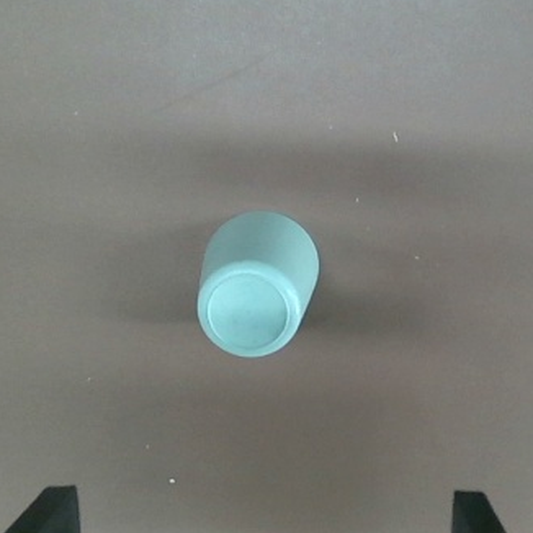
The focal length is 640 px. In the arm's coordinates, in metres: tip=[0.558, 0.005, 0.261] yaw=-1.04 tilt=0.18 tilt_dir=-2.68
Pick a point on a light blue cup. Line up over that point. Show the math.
Light blue cup: at (262, 257)
Going straight down, the gripper lands at: (294, 291)
Offset right in the image ≈ -0.017 m
Offset up in the image ≈ 0.015 m
Image right, in the arm's axes = (cos(yaw), sin(yaw)) = (cos(-1.04), sin(-1.04)) = (0.506, -0.862)
Image up, in the arm's axes = (-sin(yaw), cos(yaw)) = (0.862, 0.506)
Move = offset right · image right + offset up · image up = -0.017 · (0.506, -0.862) + 0.015 · (0.862, 0.506) = (0.004, 0.022) m
Target = tip + move = (0.558, 0.005) + (0.004, 0.022) = (0.562, 0.027) m
Distance to move = √(0.004² + 0.022²) = 0.022 m
Already lined up (within 0.02 m)? 0.022 ≥ 0.02, so no
